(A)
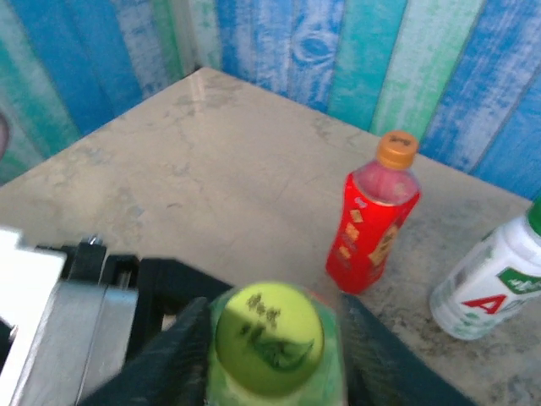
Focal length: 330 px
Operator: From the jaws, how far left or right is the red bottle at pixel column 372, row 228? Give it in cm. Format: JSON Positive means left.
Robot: {"left_cm": -9.0}
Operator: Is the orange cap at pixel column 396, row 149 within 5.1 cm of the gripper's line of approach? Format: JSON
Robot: {"value": false}
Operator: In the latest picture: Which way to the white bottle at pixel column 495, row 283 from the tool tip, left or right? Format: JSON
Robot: {"value": "right"}
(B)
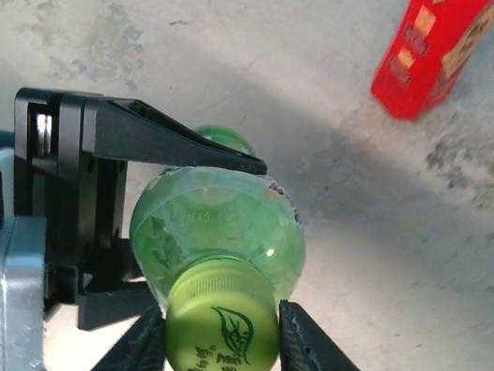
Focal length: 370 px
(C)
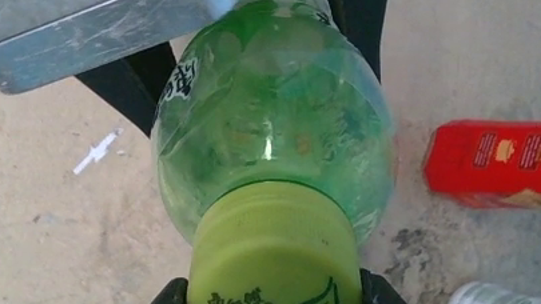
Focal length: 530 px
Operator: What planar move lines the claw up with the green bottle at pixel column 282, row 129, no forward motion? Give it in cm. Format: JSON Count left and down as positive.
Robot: {"left_cm": -0.1, "down_cm": -2.4}
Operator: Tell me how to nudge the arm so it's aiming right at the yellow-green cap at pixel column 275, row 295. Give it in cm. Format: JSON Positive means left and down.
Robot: {"left_cm": 0.0, "down_cm": -0.8}
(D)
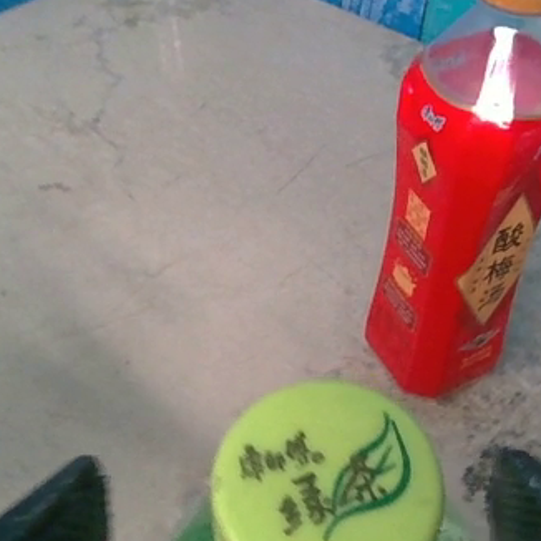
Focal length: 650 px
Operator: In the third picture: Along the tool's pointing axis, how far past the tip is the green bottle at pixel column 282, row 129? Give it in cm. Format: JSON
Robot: {"value_cm": 2.2}
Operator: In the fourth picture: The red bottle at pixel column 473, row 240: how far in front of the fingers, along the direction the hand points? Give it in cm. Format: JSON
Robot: {"value_cm": 15.8}
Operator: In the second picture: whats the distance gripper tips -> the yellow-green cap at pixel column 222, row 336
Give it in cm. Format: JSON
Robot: {"value_cm": 0.6}
